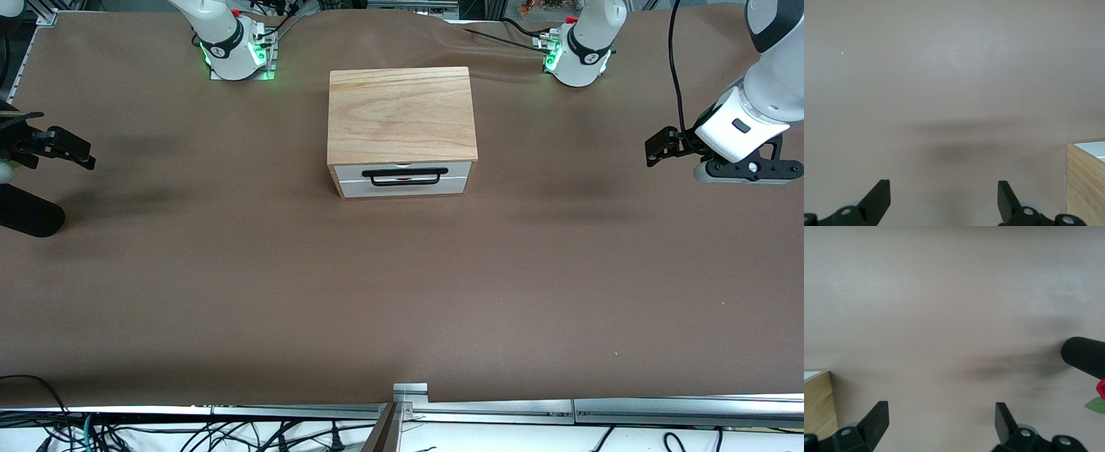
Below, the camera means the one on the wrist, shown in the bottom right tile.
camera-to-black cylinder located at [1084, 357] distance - 47.7 cm
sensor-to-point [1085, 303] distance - 55.9 cm
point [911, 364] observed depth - 58.5 cm
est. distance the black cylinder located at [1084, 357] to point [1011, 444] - 49.0 cm
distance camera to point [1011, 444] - 9.8 cm
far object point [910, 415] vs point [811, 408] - point [910, 415]
